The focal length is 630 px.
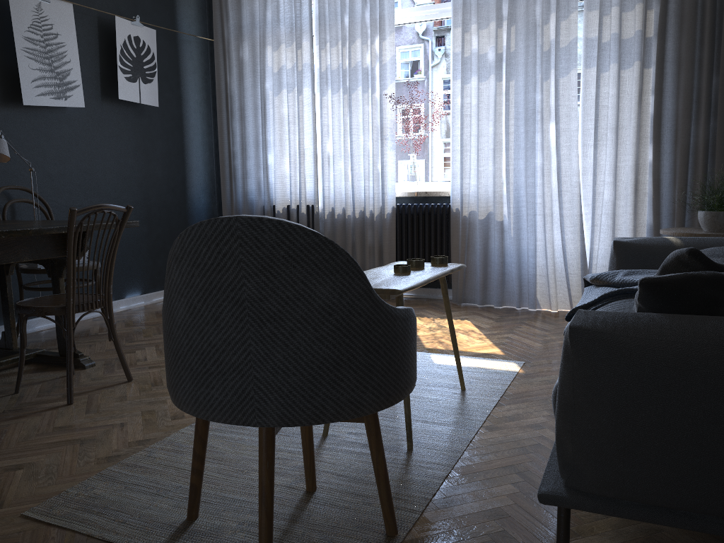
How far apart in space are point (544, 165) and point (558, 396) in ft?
10.4

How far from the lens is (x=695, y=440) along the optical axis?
44.9 inches

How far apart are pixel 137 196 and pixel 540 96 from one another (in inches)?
120

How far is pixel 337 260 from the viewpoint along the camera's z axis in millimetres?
1292

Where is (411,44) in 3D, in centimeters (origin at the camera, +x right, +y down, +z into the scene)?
(39, -187, 497)

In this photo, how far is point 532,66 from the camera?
13.8ft

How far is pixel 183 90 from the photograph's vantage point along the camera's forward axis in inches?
205

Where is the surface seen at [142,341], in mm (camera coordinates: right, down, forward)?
(-1283, 353, 3664)

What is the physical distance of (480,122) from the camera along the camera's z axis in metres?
4.41

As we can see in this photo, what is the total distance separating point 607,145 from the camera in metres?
4.13

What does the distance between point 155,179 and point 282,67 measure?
136cm

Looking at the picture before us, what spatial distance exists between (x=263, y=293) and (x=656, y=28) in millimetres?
3714

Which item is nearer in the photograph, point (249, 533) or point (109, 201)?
point (249, 533)

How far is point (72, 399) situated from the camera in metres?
2.59

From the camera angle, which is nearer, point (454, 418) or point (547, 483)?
point (547, 483)

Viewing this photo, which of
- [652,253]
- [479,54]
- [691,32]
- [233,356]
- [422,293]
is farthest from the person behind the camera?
[422,293]

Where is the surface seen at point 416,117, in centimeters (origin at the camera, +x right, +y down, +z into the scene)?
(43, -132, 503)

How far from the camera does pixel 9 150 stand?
150 inches

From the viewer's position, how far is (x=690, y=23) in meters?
3.81

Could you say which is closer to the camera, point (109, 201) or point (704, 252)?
point (704, 252)

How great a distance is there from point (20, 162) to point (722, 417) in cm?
403

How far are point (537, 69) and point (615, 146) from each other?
734mm

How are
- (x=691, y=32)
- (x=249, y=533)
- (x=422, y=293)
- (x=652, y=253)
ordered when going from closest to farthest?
1. (x=249, y=533)
2. (x=652, y=253)
3. (x=691, y=32)
4. (x=422, y=293)
